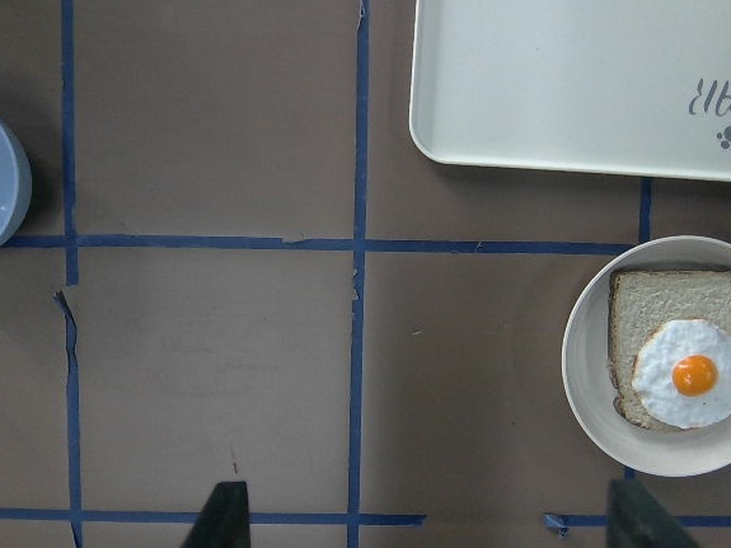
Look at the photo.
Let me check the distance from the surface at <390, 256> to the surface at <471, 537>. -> 25.5 cm
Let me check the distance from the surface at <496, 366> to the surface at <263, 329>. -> 20.0 cm
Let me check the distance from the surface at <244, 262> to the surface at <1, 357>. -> 22.0 cm
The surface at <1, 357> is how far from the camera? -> 50.0 cm
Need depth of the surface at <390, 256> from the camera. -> 49.4 cm
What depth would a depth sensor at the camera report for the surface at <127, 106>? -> 48.8 cm
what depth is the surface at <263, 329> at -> 49.8 cm
